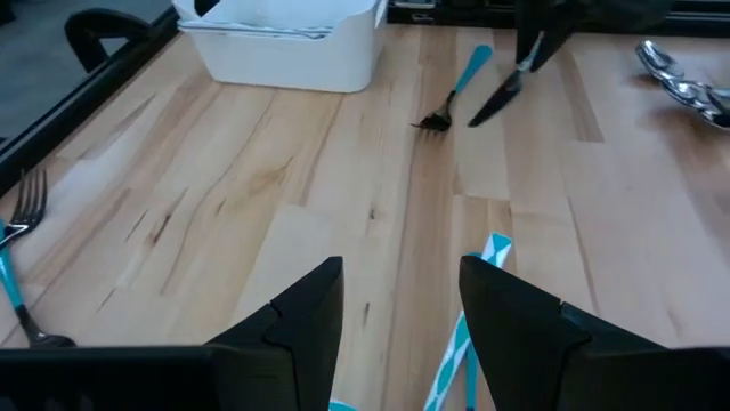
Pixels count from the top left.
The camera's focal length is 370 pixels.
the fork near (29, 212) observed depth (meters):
0.28
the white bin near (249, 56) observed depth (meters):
0.37
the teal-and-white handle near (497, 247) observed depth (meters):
0.24
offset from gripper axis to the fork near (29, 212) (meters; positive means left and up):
(+0.27, -0.04)
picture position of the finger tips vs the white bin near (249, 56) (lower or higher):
lower
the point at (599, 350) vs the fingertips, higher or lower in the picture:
lower
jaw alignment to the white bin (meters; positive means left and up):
(+0.13, +0.07)
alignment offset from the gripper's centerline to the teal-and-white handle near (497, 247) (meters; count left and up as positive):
(-0.07, -0.05)
